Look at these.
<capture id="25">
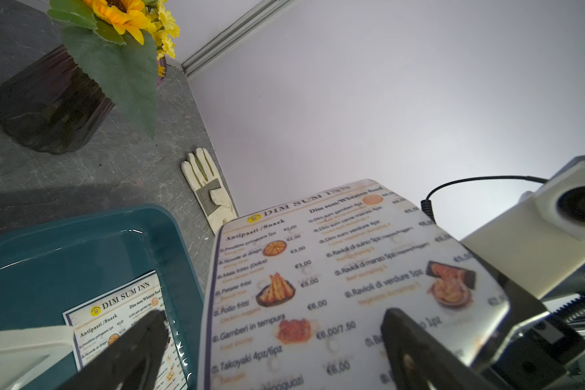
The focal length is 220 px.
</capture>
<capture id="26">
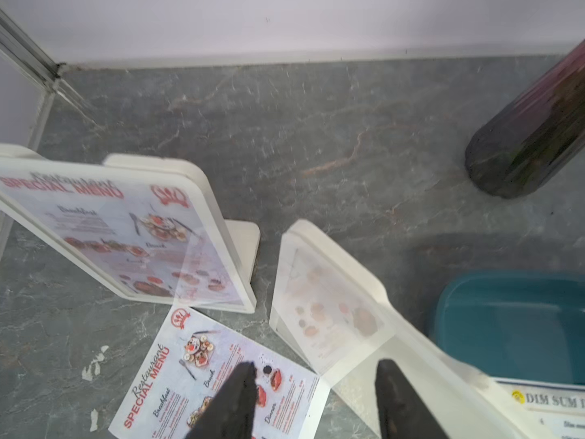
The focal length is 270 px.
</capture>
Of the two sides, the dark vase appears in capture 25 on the left.
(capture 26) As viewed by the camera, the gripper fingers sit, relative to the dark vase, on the left.
